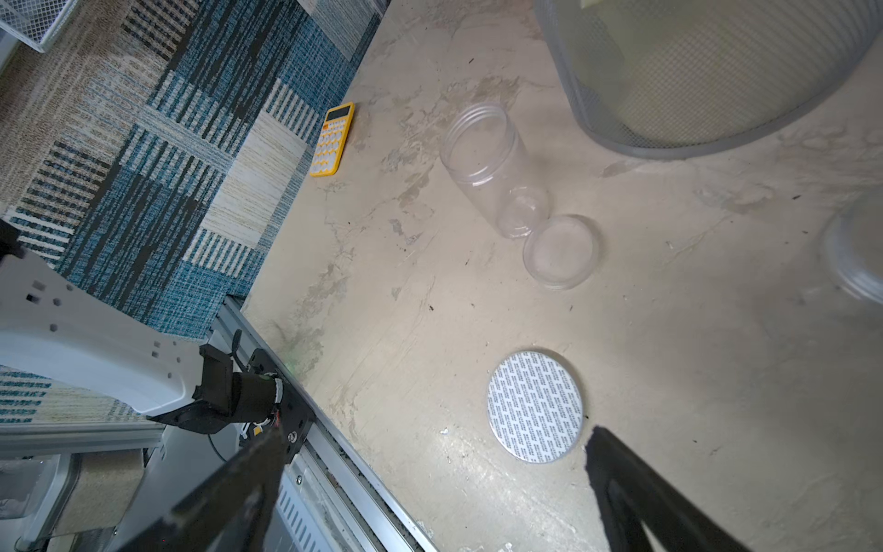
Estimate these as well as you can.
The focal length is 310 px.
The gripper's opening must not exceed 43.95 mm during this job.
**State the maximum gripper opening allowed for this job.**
43.95 mm

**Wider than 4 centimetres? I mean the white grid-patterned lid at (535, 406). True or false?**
True

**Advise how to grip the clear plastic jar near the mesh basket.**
Gently, without squeezing hard.

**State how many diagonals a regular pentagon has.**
A regular pentagon has five diagonals.

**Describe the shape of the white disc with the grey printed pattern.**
It is flat and round.

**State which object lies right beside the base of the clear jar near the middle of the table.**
A clear round lid lies next to the base of the jar.

